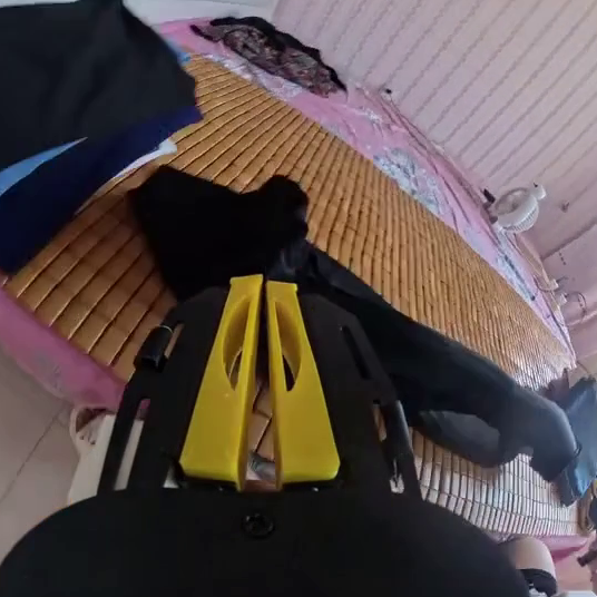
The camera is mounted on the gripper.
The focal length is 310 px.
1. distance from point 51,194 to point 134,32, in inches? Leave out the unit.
9.4
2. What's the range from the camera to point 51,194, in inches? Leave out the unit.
10.8
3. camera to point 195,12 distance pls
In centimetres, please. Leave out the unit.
94.5
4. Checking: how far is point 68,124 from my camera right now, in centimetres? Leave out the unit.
22.4
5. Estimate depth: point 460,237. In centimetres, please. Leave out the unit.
111.2
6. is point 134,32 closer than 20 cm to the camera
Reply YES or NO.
NO
